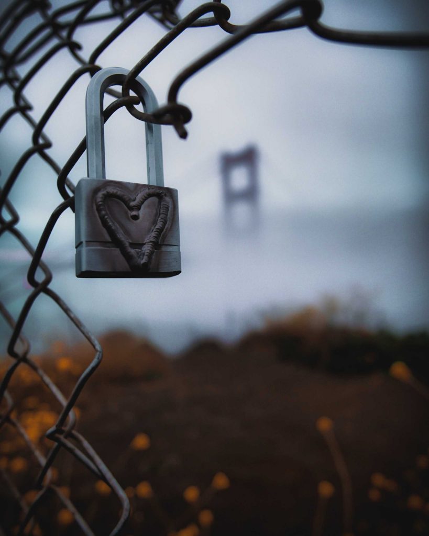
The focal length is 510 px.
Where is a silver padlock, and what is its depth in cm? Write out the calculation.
Position in the image: (122, 205)
Endpoints: (111, 68), (132, 276)
Apparent size = sqrt((132 - 111)^2 + (276 - 68)^2) = 209 px
Real size: about 9.9 cm
Distance from the camera = focal length * real size / apparent size = 510 * 9.9 / 209 = 24.2 cm
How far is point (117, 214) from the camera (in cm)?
24.3
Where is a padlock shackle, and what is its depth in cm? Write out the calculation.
Position in the image: (98, 124)
Endpoints: (99, 70), (149, 183)
Apparent size = sqrt((149 - 99)^2 + (183 - 70)^2) = 124 px
Real size: about 6.1 cm
Distance from the camera = focal length * real size / apparent size = 510 * 6.1 / 124 = 25.1 cm
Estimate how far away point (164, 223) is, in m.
0.25
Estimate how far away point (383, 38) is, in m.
0.17
